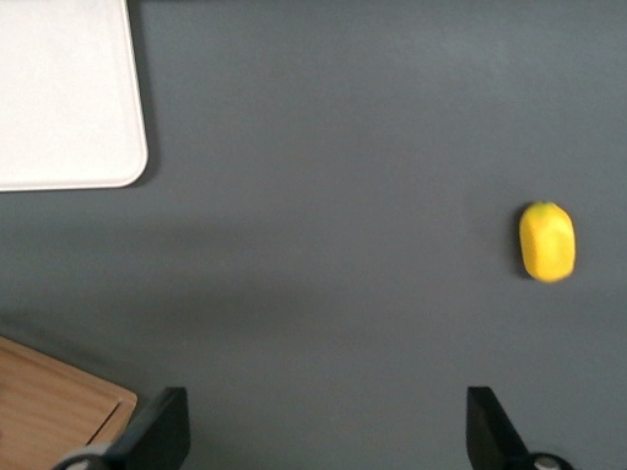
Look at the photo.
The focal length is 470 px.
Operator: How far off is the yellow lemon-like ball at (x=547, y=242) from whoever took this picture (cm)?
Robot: 44.9 cm
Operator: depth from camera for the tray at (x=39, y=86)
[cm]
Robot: 43.6 cm
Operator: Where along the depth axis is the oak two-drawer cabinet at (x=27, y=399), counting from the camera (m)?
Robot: 0.448 m
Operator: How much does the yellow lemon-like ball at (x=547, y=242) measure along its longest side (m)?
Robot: 0.080 m
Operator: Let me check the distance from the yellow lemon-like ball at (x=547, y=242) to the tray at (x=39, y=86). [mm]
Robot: 499 mm
